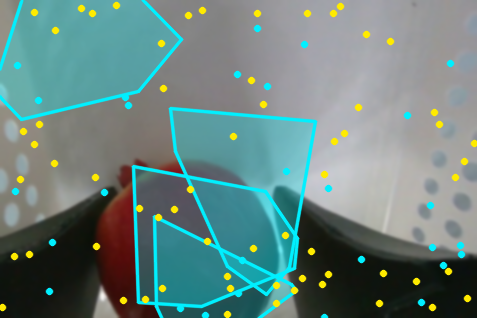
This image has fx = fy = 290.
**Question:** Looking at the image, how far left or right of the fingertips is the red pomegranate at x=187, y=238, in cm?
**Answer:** 0.2 cm left.

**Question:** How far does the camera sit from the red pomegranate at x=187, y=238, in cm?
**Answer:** 9.9 cm.

